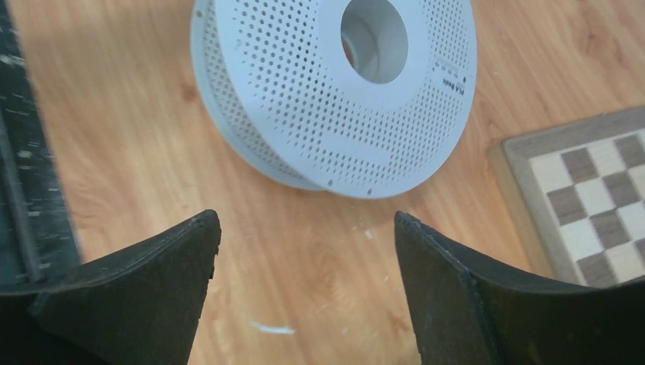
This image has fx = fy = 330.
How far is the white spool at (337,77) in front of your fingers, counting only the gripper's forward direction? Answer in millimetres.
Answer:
85 mm
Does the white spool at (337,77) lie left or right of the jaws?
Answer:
right
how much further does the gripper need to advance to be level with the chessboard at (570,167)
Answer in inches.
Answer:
4.5 in
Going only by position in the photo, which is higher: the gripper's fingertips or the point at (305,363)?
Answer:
the gripper's fingertips
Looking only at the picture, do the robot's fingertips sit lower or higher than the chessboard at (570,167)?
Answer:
lower
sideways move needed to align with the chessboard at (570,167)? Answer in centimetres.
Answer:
right: 23.1 cm
